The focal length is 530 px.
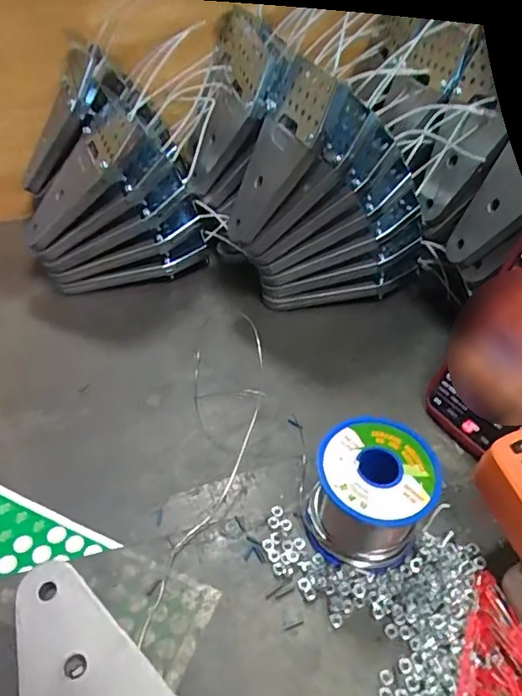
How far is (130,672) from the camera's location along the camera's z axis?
229 millimetres

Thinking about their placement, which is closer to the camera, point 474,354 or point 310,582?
point 310,582

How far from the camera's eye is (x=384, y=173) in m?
0.404

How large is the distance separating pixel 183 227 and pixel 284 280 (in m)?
0.101

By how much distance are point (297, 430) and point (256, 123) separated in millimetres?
249

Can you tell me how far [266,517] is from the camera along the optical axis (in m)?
0.327

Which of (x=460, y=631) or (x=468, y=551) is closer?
(x=460, y=631)

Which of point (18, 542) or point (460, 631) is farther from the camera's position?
point (18, 542)

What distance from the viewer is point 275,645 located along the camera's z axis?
275 mm

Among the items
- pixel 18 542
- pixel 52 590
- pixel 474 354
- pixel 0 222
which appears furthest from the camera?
pixel 0 222

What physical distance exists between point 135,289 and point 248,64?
21.6 cm

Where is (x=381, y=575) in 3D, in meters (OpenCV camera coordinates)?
(0.069, 0.129, 0.299)

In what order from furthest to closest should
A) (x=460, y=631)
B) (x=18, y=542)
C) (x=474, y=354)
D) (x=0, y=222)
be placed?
1. (x=0, y=222)
2. (x=474, y=354)
3. (x=18, y=542)
4. (x=460, y=631)

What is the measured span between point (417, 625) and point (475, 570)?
0.050 meters

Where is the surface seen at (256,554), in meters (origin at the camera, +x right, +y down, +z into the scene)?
(-0.003, 0.121, 0.310)

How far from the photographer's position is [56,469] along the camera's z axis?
0.348 m

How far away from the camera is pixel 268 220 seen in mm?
415

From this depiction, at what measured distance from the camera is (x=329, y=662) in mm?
271

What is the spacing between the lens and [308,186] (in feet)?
1.308

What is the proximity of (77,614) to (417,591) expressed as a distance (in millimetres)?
178

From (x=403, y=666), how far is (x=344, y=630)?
3.3 cm

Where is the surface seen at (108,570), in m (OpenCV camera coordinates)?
(-0.087, 0.127, 0.301)

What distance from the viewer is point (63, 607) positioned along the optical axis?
0.803 feet
